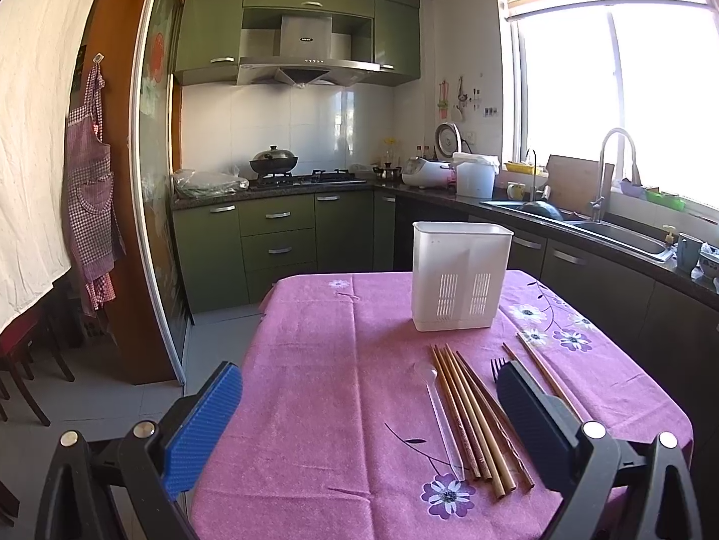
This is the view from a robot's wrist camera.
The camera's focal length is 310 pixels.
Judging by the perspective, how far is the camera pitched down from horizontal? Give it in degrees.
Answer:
21 degrees
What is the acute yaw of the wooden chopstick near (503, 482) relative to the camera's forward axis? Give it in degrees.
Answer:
2 degrees
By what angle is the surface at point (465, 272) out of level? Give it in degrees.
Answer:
88 degrees
